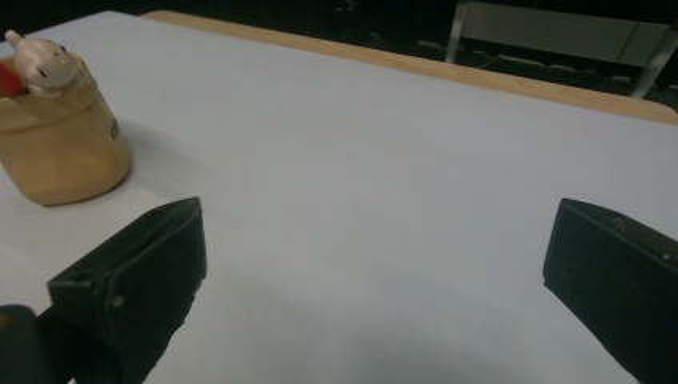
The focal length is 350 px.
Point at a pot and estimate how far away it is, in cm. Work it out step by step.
Pixel: (61, 140)
Opposite edges: (32, 94), (91, 195)
Size in pixels = √((91 − 32)² + (195 − 94)²) = 117 px
Physical size ≈ 7.0 cm
Depth = focal length × physical size ÷ size in pixels = 350 × 7.0 ÷ 117 = 20.9 cm
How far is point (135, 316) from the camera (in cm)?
6.1
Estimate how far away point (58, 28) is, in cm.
50.3
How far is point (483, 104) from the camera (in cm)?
34.7
